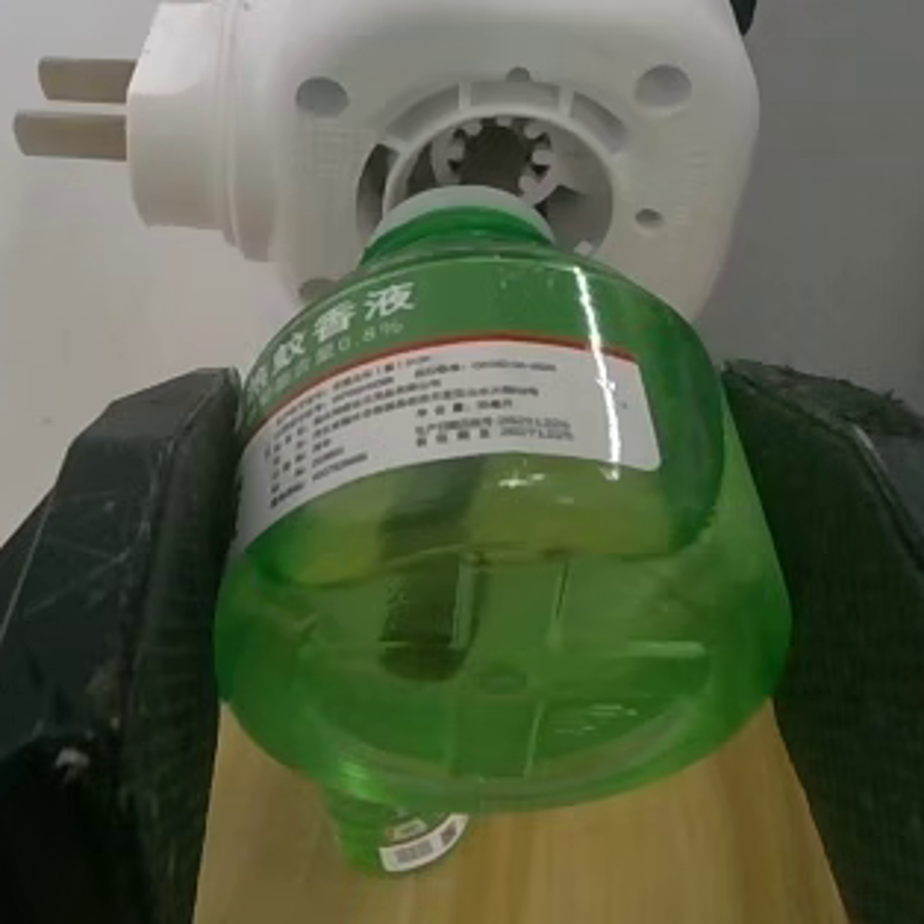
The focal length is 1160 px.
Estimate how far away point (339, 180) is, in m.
0.126
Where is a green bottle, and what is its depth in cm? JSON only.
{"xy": [507, 590], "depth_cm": 7.5}
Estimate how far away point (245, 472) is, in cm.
8.5
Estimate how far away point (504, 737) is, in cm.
8.3
